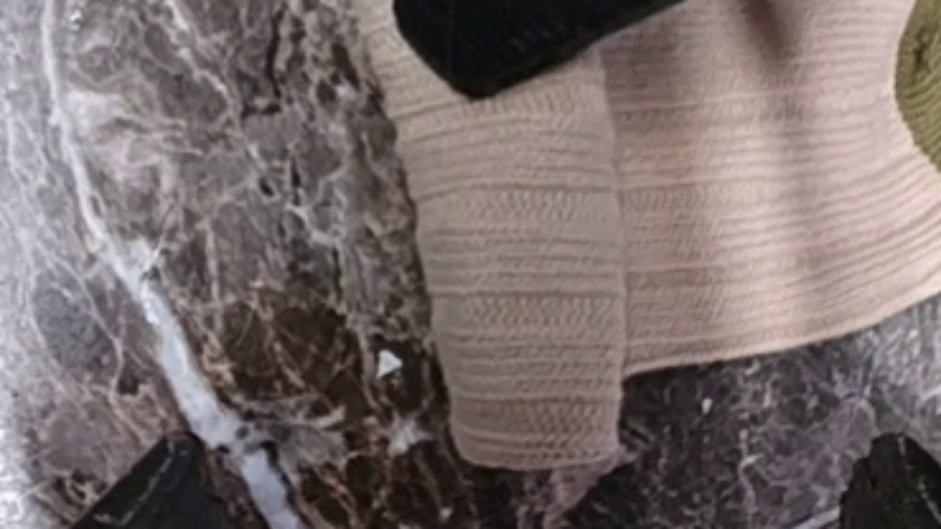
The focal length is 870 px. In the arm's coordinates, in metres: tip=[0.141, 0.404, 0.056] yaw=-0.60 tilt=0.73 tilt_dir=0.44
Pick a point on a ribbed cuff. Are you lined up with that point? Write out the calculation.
Ribbed cuff: at (525, 258)
Spot straight below the gripper: (449, 402)
Error right in the picture ≈ 0.008 m
Error up in the picture ≈ 0.018 m
Picture right, in the arm's axes = (cos(yaw), sin(yaw)) = (cos(-0.60), sin(-0.60)) = (0.825, -0.565)
Picture up, in the arm's axes = (-sin(yaw), cos(yaw)) = (0.565, 0.825)
Move = error right × picture right + error up × picture up = 0.008 × (0.825, -0.565) + 0.018 × (0.565, 0.825) = (0.017, 0.010) m
New position = tip + move = (0.141, 0.404) + (0.017, 0.010) = (0.158, 0.414) m
Length of the move = √(0.017² + 0.010²) = 0.01972 m
Lined up (within 0.02 m)? 0.01972 < 0.02, so yes
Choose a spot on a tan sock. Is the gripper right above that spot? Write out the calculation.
Tan sock: at (754, 156)
Spot straight below the gripper: (449, 402)
Error right in the picture ≈ 0.052 m
Error up in the picture ≈ 0.031 m
Picture right, in the arm's axes = (cos(yaw), sin(yaw)) = (cos(-0.60), sin(-0.60)) = (0.825, -0.565)
Picture up, in the arm's axes = (-sin(yaw), cos(yaw)) = (0.565, 0.825)
Move = error right × picture right + error up × picture up = 0.052 × (0.825, -0.565) + 0.031 × (0.565, 0.825) = (0.060, -0.004) m
New position = tip + move = (0.141, 0.404) + (0.060, -0.004) = (0.201, 0.400) m
Length of the move = √(0.060² + (-0.004)²) = 0.060 m
Lined up (within 0.02 m)? 0.060 ≥ 0.02, so no
